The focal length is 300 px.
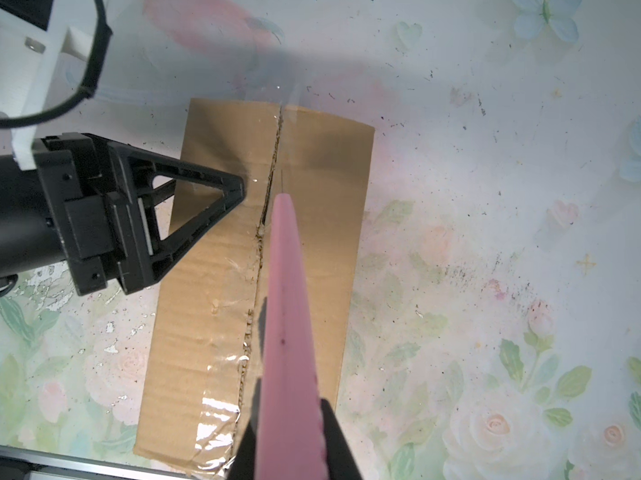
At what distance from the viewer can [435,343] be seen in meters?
0.396

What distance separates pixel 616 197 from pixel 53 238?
1.988 feet

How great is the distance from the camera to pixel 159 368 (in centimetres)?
19.0

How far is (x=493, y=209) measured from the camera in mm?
418

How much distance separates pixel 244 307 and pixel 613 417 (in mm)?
510

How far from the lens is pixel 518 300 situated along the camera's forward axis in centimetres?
41.6

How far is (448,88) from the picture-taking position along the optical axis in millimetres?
418

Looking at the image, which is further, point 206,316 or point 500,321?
point 500,321

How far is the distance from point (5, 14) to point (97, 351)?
0.335 metres

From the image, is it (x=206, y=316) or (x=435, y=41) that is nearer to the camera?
(x=206, y=316)

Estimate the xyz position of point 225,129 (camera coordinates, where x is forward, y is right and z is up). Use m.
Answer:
(0.201, -0.065, 0.070)

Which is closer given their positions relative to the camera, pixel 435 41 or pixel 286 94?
pixel 286 94

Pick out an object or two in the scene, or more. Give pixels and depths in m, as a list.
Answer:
- box (205, 287): 0.196 m
- knife (283, 287): 0.092 m

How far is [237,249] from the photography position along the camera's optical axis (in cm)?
19.9

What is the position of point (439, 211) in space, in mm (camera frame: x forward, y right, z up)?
(407, 149, 33)

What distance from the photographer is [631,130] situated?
45.4 centimetres

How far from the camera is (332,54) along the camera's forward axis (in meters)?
0.398

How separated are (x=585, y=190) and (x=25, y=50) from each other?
0.572 metres
